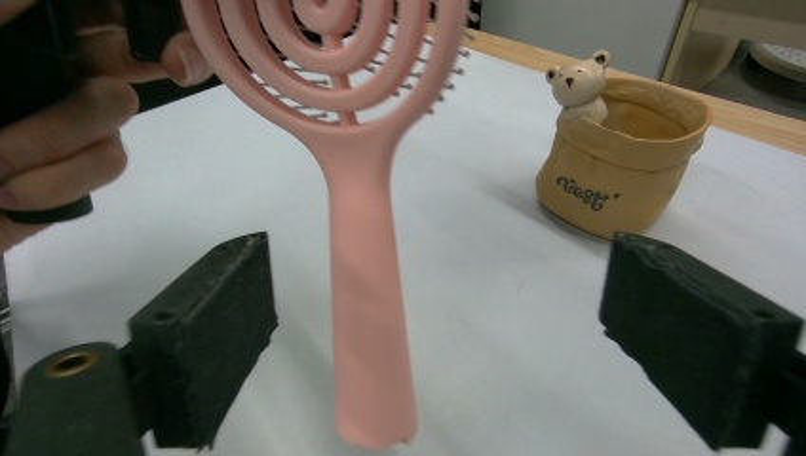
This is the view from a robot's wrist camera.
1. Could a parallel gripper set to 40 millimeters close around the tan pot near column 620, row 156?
no
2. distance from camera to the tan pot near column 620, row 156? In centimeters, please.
I'd estimate 22.1 centimeters.
